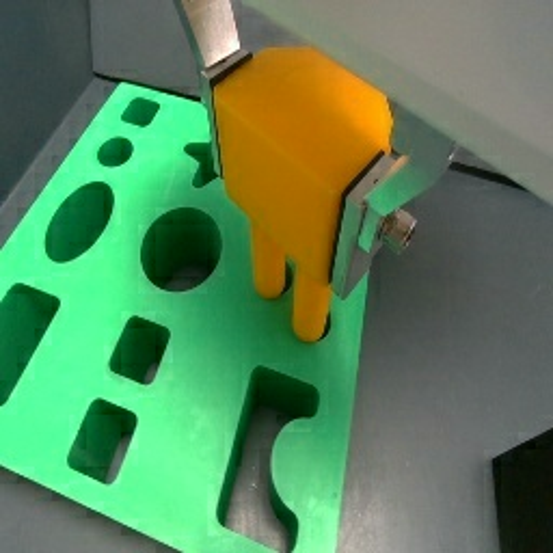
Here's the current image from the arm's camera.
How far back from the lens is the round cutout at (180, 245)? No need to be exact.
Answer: 10 inches
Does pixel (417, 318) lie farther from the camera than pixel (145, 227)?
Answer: yep
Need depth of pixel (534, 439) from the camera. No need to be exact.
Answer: 7 inches
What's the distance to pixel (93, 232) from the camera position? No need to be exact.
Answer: 10 inches
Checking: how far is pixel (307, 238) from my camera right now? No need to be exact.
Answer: 5 inches
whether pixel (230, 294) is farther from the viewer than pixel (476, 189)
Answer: nope
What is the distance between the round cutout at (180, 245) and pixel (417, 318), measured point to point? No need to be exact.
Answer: 7 inches
